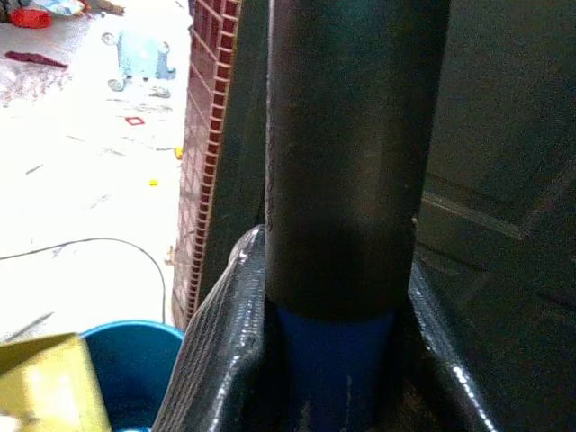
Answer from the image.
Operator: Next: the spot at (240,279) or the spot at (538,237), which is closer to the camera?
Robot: The spot at (240,279), it seems.
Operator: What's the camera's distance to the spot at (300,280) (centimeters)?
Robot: Close to 5.8 cm.
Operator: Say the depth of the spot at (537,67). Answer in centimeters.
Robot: Around 40.5 cm.
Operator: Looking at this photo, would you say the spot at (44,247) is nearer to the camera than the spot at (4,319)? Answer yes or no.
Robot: no
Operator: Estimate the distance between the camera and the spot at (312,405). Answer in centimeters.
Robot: Roughly 6.4 cm from the viewpoint.
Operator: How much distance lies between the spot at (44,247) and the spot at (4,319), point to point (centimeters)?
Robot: I'd say 22.7 cm.
